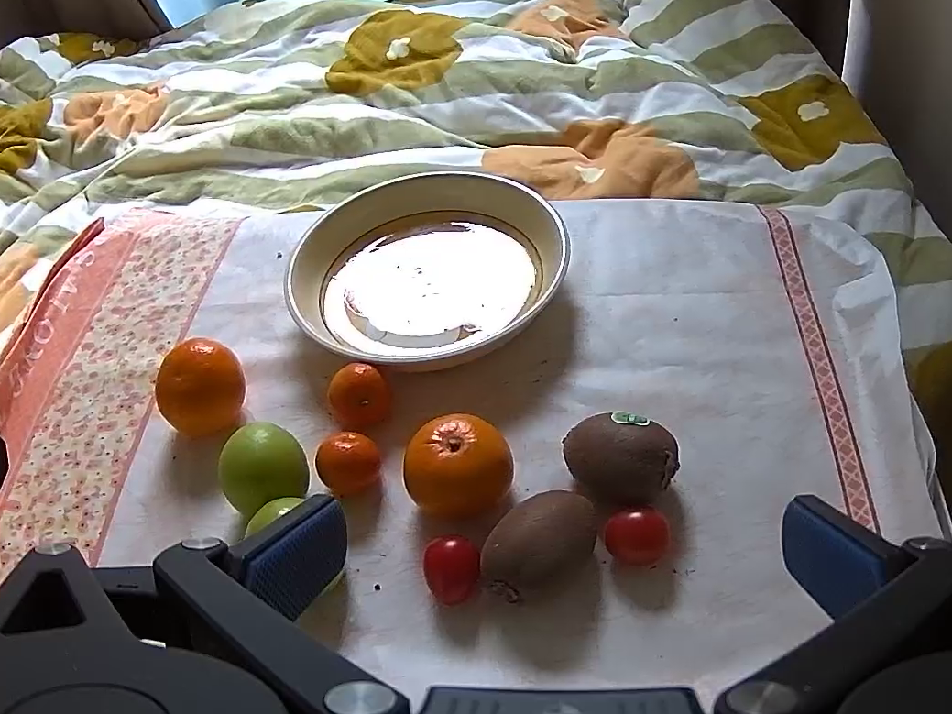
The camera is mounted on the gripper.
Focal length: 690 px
**Question:** If the camera wanted to lean toward the brown kiwi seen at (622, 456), which way would it lean, left or right?
**Answer:** Right.

**Question:** In a per-half count of items, which half's total, right or left, does the white cloth seen at (668, 320) add to?
**Answer:** Right.

